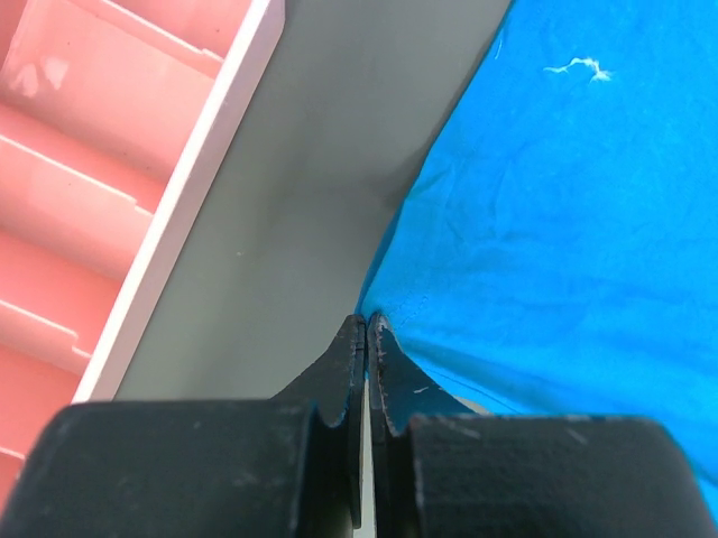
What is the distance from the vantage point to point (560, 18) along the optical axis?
22.3 centimetres

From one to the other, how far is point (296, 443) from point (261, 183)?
211 millimetres

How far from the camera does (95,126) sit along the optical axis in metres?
0.214

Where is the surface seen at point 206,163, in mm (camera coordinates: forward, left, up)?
(194, 70, 48)

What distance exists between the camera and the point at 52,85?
21.0cm

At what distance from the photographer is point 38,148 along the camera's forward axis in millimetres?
176

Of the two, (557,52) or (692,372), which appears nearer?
(557,52)

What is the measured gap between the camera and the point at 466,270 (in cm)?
24.8

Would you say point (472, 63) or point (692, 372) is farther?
point (692, 372)

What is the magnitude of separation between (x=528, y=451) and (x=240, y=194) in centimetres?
22.0

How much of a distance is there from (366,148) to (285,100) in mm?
48

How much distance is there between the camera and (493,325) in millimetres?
253

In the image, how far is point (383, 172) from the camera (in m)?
0.235

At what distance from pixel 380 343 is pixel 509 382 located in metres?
0.175

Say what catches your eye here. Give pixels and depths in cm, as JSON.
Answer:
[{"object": "teal cloth", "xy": [561, 224], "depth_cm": 24.3}]

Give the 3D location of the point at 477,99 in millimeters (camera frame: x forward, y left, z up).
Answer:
(227, -59, 89)

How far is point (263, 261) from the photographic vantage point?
23.9 cm

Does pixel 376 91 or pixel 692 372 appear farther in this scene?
pixel 692 372
